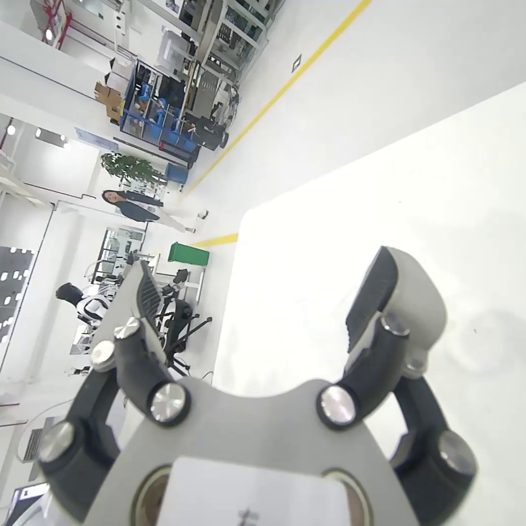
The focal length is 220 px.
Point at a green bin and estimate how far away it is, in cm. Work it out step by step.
Position in the image: (179, 252)
Edge pixels: (170, 251), (208, 258)
Apparent size = sqrt((208 - 170)^2 + (258 - 251)^2) = 39 px
Physical size ≈ 48.1 cm
Distance from the camera = focal length * physical size / apparent size = 220 * 48.1 / 39 = 271.3 cm
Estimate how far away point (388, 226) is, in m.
0.316
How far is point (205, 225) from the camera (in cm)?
342.0
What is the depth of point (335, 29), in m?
1.769
